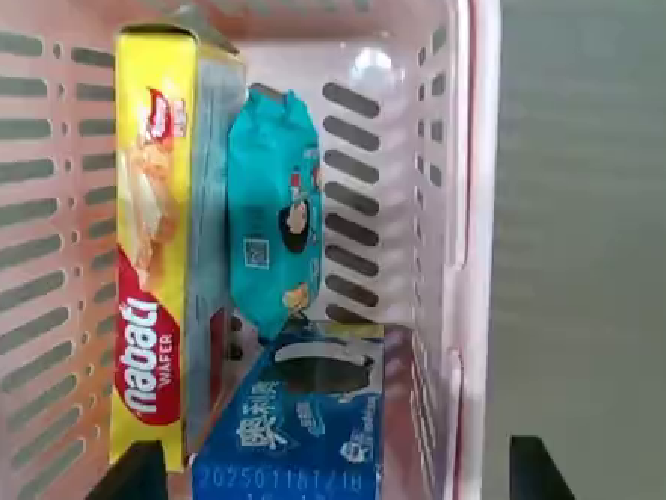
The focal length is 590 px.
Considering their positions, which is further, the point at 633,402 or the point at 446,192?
the point at 633,402

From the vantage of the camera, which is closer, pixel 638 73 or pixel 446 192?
pixel 446 192

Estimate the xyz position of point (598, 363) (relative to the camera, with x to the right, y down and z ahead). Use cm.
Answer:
(15.8, 6.7, 33.7)

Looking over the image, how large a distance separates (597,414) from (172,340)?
250mm

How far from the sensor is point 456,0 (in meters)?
0.167

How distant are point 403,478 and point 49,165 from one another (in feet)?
0.710

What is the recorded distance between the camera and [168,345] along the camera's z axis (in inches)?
10.35

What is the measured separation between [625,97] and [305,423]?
9.49 inches

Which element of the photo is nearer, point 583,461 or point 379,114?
point 379,114

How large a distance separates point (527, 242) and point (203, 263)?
0.179m

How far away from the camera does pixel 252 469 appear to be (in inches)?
7.13

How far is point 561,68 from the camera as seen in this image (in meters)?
0.305

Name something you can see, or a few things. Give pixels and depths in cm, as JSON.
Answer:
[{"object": "yellow packet", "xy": [154, 280], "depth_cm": 25.5}, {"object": "teal packet", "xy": [275, 227], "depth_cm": 29.1}, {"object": "blue packet", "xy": [290, 476], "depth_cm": 17.9}]

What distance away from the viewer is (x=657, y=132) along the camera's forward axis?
1.002 ft

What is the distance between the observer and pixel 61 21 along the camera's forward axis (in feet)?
0.848

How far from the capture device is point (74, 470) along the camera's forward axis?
0.282m

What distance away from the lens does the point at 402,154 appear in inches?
12.64

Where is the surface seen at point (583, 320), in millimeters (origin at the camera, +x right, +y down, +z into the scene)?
(147, 42, 333)
